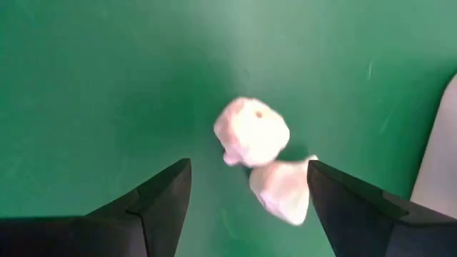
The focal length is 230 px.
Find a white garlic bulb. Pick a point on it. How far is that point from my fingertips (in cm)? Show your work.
Where the fingertips would meet: at (251, 169), depth ≈ 10.9 cm
White garlic bulb: at (251, 129), depth ≈ 10.7 cm
Forward = object depth - fingertip depth = 10.7 - 10.9 = -0.2 cm
Right of the fingertips ≈ 0.0 cm
Down from the fingertips ≈ -1.9 cm
Total distance = √(forward² + right² + down²) = √((-0.2)² + 0.0² + (-1.9)²) = 1.9 cm
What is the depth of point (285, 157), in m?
0.14
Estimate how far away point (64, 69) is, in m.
0.11
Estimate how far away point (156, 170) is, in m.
0.13
